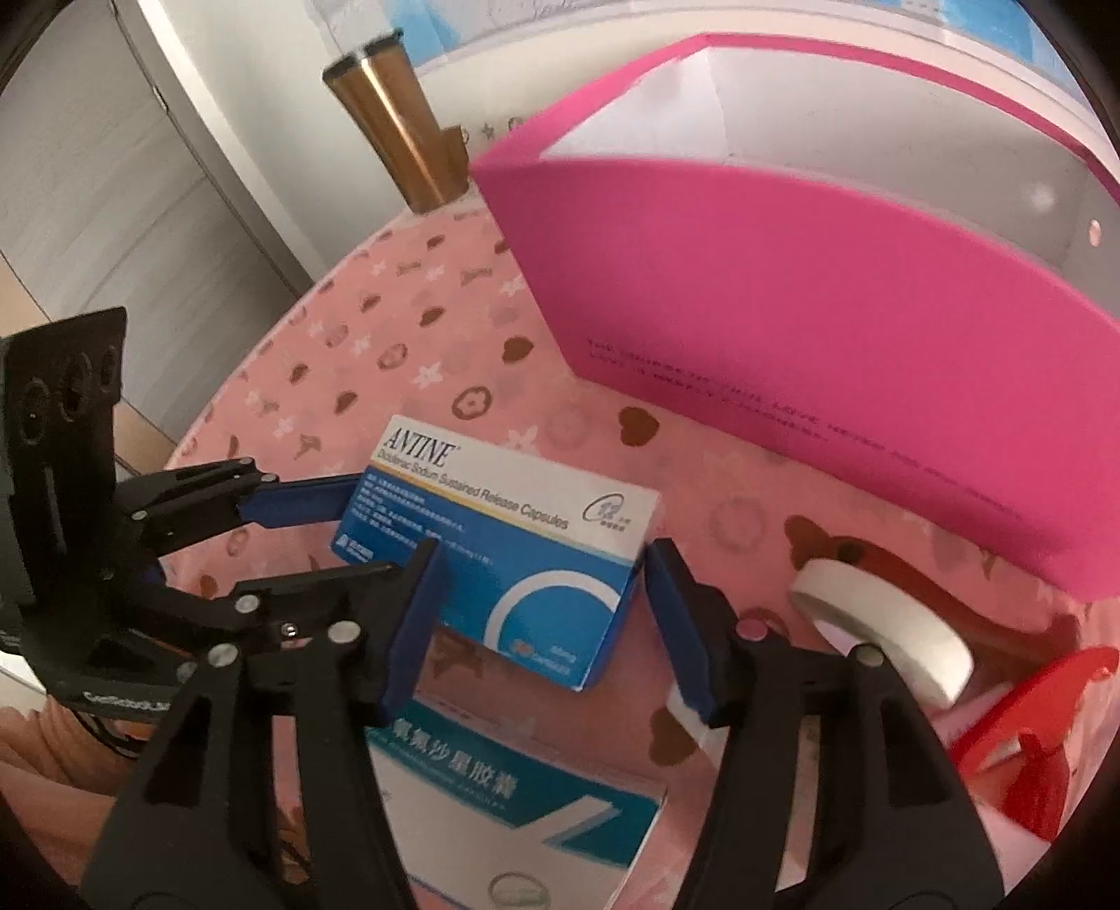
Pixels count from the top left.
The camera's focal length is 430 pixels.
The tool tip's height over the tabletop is 0.7 in.
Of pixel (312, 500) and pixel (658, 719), pixel (312, 500) is higher.
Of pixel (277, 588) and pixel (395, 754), pixel (277, 588) is higher.
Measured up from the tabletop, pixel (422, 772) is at 0.7 in.
